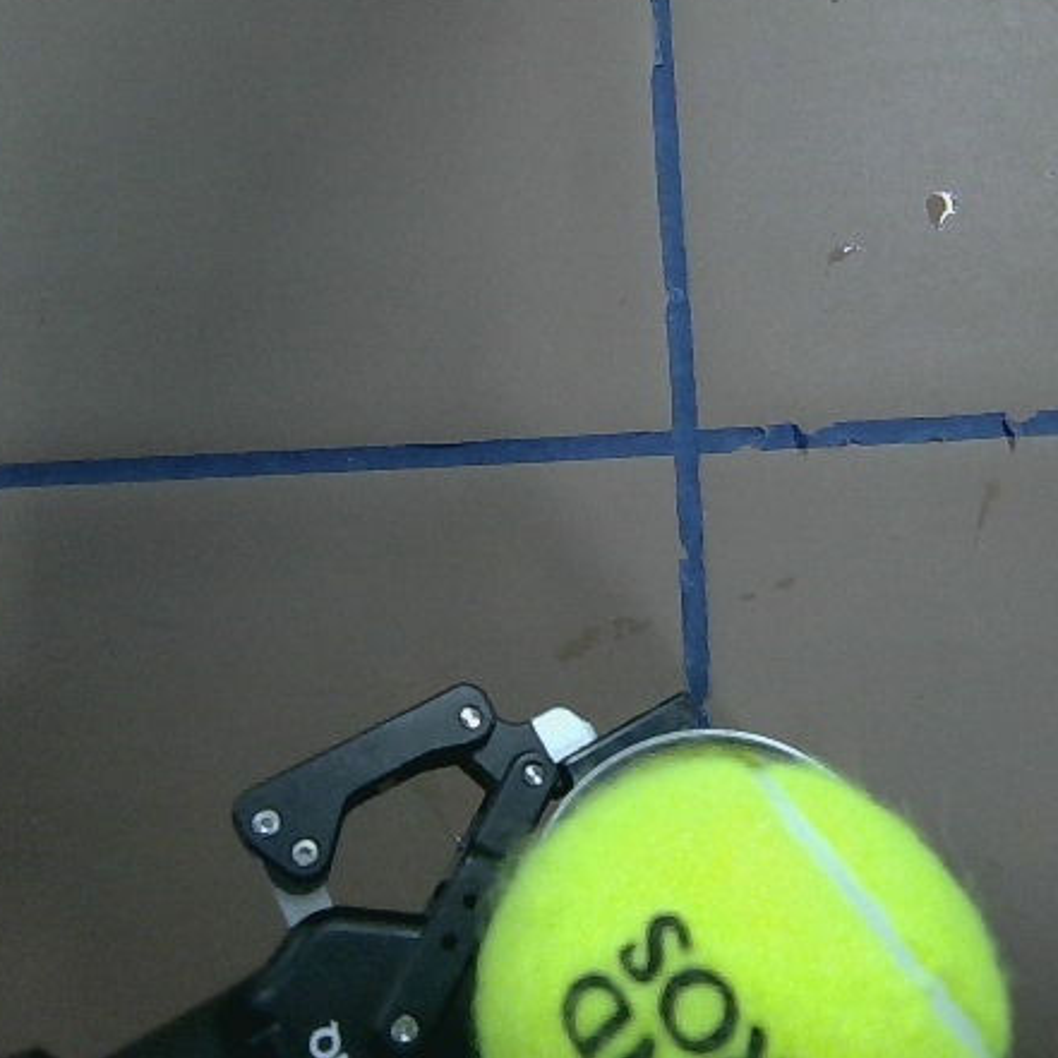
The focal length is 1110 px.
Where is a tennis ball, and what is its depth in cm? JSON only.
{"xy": [728, 927], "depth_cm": 15.4}
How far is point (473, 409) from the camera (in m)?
0.45
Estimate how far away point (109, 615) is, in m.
0.44
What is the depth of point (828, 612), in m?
0.43
